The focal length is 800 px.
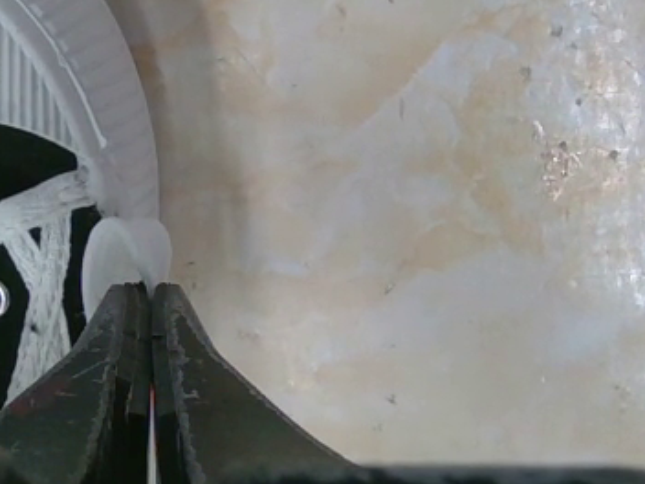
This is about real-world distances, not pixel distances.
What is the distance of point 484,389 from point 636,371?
34 mm

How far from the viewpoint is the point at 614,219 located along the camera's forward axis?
192 millimetres

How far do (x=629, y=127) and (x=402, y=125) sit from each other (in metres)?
0.048

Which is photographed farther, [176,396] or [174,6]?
[174,6]

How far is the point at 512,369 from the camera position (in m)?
0.203

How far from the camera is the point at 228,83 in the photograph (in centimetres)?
18.6

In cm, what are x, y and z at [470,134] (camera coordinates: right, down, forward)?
(3.2, -2.5, 18.8)

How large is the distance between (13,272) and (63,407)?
0.074 m

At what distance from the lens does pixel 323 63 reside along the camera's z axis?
0.604 feet

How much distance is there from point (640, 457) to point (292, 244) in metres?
0.096

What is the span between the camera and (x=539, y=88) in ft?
0.605

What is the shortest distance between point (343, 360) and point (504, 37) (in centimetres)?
8.5

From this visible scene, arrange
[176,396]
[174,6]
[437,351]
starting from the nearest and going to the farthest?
1. [176,396]
2. [174,6]
3. [437,351]

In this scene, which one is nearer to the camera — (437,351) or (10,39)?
(10,39)

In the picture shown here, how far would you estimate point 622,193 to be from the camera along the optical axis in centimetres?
19.0

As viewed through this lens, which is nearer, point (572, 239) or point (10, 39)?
point (10, 39)

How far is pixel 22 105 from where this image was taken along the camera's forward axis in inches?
5.75

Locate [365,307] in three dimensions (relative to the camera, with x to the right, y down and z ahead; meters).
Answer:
(0.009, 0.016, 0.200)

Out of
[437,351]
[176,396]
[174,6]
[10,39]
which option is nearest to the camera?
[176,396]

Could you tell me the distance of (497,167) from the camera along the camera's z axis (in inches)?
7.47

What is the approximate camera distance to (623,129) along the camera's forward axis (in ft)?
0.611

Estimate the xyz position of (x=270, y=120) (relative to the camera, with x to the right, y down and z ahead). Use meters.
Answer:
(-0.013, -0.029, 0.188)
